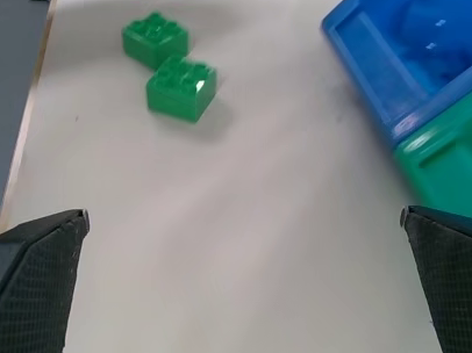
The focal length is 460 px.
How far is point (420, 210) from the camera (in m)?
0.10
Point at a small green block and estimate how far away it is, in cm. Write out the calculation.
Pixel: (154, 38)
Endpoints: (126, 54), (181, 27)
Size in the image = sqrt((181 - 126)^2 + (54 - 27)^2) = 61 px
Physical size ≈ 4.0 cm
Distance = focal length * physical size / size in the image = 460 * 4.0 / 61 = 30.2 cm
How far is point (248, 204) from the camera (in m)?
0.23
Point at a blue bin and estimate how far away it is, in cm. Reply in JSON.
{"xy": [443, 15], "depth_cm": 28.5}
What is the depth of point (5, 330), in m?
0.06
